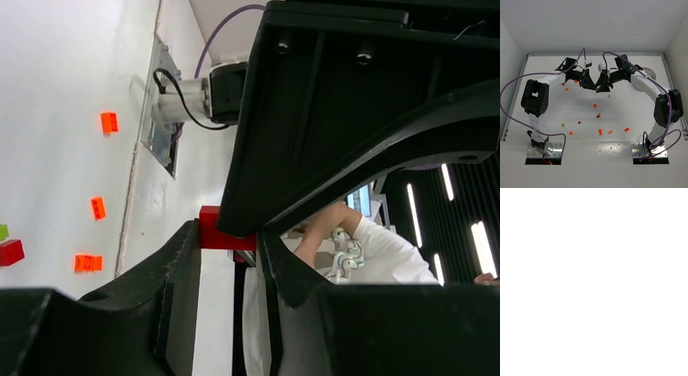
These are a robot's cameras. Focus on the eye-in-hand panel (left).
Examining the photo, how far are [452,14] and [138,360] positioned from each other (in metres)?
0.135

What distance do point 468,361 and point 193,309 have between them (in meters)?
0.097

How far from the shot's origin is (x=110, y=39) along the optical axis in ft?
1.436

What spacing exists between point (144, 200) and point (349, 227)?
3.096 feet

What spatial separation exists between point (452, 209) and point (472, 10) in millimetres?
4448

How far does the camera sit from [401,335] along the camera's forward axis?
0.031m

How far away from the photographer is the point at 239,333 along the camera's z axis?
0.993 m

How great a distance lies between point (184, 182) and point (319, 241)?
2.271 feet

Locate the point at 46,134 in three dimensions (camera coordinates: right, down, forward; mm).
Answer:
(-188, -50, 318)

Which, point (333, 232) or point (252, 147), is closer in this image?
point (252, 147)

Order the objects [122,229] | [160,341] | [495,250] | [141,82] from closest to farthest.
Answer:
[160,341] < [122,229] < [141,82] < [495,250]

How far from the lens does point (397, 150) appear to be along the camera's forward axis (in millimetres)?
160

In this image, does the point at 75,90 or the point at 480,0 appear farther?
the point at 75,90

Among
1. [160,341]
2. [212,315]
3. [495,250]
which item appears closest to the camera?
[160,341]

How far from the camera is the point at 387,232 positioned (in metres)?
1.258

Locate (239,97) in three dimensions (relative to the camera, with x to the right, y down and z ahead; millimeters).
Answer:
(-15, -130, 502)

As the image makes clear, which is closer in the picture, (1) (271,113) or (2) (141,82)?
(1) (271,113)

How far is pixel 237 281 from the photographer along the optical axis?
103.8 centimetres

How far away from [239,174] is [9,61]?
0.261 meters

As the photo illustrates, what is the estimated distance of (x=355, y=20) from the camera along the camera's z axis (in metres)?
0.118

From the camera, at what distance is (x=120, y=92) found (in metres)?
0.456

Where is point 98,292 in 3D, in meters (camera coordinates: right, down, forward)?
(-0.032, 0.022, 0.074)

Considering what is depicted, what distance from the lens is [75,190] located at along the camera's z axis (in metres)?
0.355
